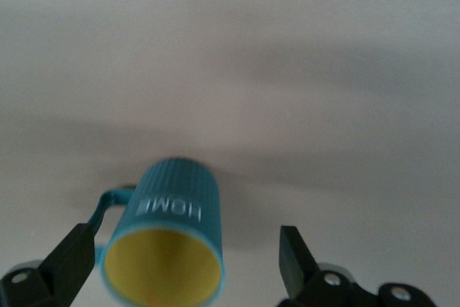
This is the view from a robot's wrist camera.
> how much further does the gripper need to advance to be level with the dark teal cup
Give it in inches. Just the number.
1.5
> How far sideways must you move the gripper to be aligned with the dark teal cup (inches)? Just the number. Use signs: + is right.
-0.4
